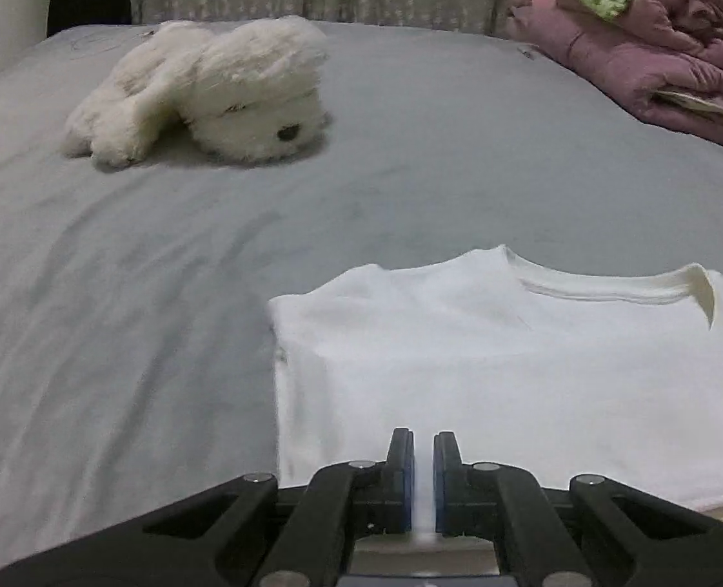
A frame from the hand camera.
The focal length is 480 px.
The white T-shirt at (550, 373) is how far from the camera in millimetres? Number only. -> 200
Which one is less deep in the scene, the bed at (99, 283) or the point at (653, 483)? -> point at (653, 483)
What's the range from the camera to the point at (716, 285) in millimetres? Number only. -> 250
